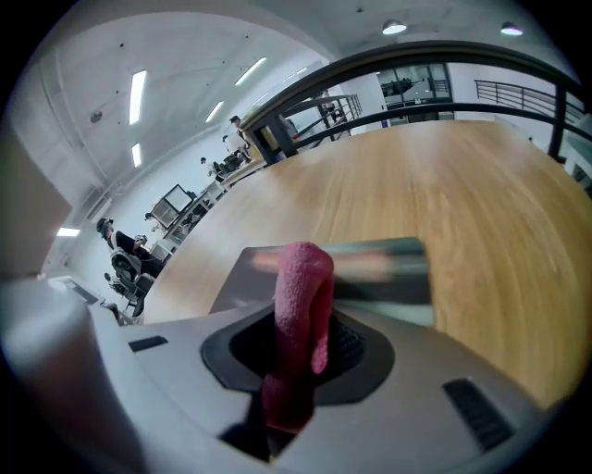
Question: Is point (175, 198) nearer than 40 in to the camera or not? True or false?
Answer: false

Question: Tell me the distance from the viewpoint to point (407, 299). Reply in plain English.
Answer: About 3.3 in.

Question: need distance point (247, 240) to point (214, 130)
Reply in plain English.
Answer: Roughly 272.6 in in a straight line.

